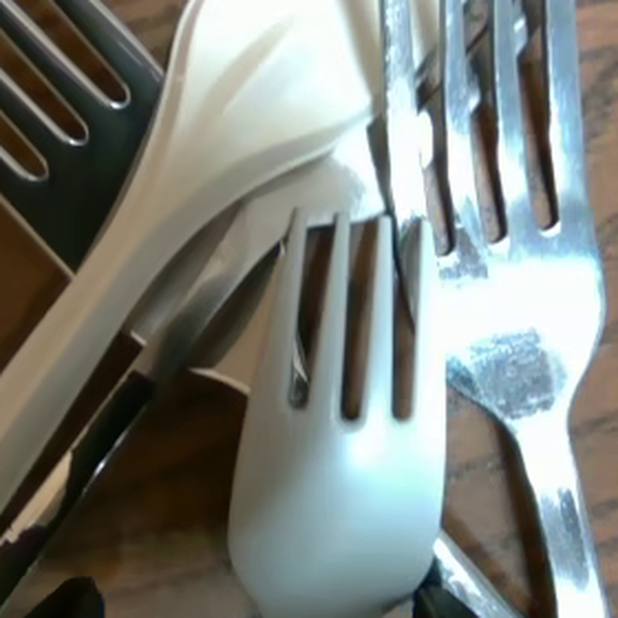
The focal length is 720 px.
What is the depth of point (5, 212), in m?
0.09
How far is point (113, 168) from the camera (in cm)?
9.1
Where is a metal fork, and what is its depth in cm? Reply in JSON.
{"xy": [526, 276], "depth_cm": 8.9}
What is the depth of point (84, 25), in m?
0.09
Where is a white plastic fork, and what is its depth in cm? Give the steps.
Pixel: (338, 477)
Edge pixels: (237, 473), (443, 499)
Span in pixels = √((443 - 237)² + (499 - 473)²) = 208 px
Actual span ≈ 2.5 cm
Depth = focal length · actual span / span in pixels = 720 · 2.5 / 208 = 8.7 cm
